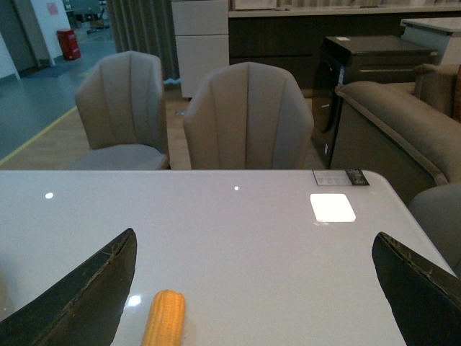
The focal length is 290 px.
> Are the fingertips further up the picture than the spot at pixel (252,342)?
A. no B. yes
B.
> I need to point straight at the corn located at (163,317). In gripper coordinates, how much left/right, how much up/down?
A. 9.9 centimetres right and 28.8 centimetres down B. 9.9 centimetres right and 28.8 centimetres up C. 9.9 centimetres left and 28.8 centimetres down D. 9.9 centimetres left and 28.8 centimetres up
C.
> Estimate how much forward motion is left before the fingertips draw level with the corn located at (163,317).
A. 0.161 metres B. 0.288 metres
A.
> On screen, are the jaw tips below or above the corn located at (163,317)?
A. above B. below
A.
